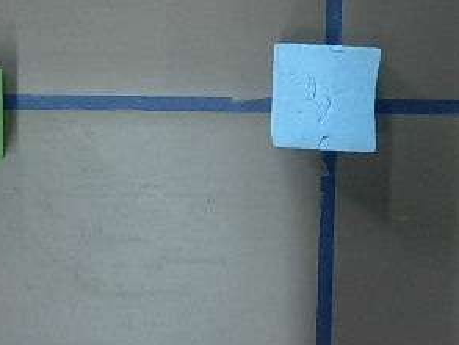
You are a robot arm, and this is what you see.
Does the top blue block near 323,83 have a width larger than 0.08 metres? True or false?
false
